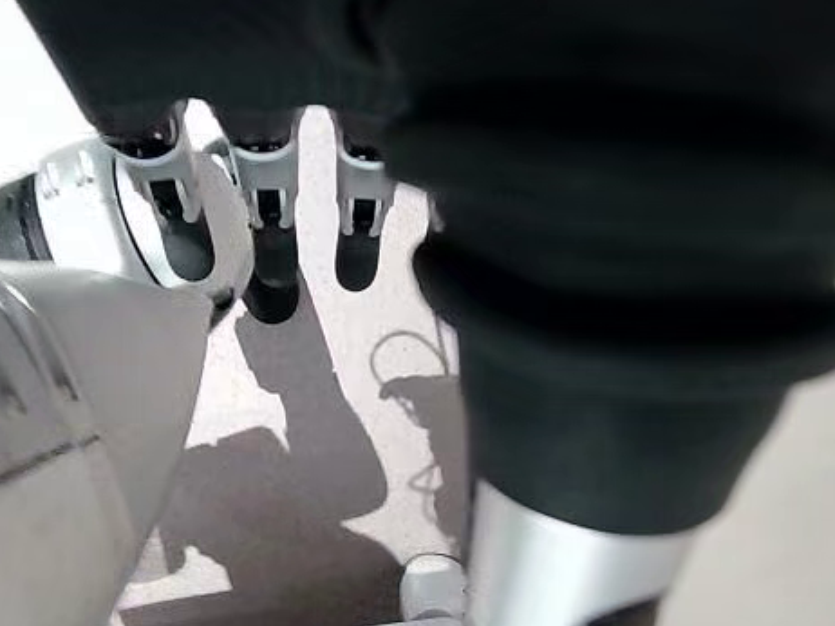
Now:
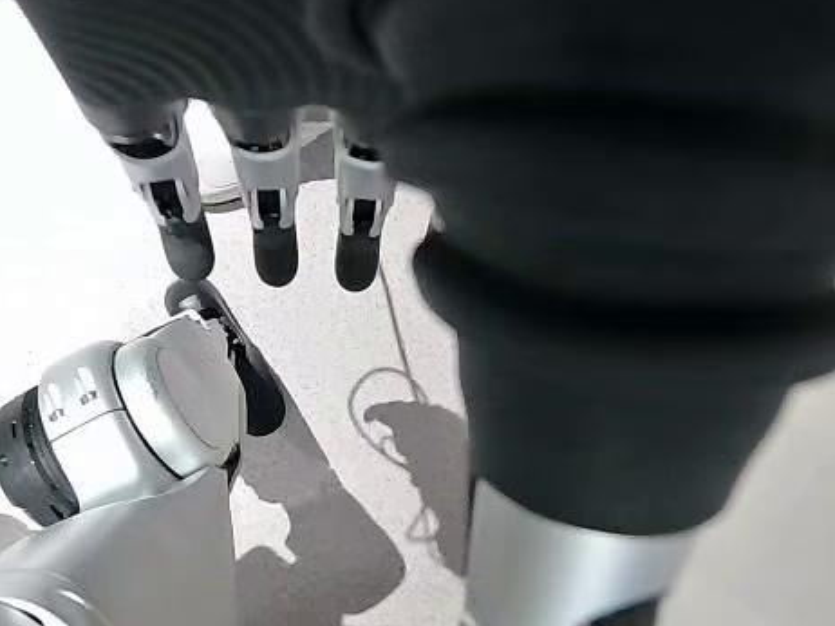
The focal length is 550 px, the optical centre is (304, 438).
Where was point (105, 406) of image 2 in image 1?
[100, 194]
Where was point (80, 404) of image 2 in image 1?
[76, 186]
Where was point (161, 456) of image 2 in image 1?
[147, 260]
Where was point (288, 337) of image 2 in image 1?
[317, 226]
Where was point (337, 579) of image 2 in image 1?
[322, 480]
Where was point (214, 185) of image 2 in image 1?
hidden
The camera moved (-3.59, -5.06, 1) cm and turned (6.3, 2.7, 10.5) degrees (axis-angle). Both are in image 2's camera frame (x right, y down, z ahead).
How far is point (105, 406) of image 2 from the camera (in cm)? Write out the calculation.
Match in image 1: (100, 194)
Lens distortion: small
Corrected for the turn = (100, 194) rotated by (-6.3, -2.7, -10.5) degrees = (43, 301)
Disparity in y = 301 − 406 = -105 px
Pixels from centre = 301 − 438 = -137 px
Depth = (focal length × move down − pixels from centre × move ahead) / disparity = (550 × (-5.06) − (-137) × 1) / (-105) = (-2783 − (-137)) / (-105) = -2646 / (-105) = 25.2 cm
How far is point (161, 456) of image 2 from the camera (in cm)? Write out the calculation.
Match in image 1: (147, 260)
Lens distortion: small
Corrected for the turn = (147, 260) rotated by (-6.3, -2.7, -10.5) degrees = (99, 355)
Disparity in y = 355 − 456 = -101 px
Pixels from centre = 355 − 438 = -83 px
Depth = (focal length × move down − pixels from centre × move ahead) / disparity = (550 × (-5.06) − (-83) × 1) / (-101) = (-2783 − (-83)) / (-101) = -2700 / (-101) = 26.7 cm
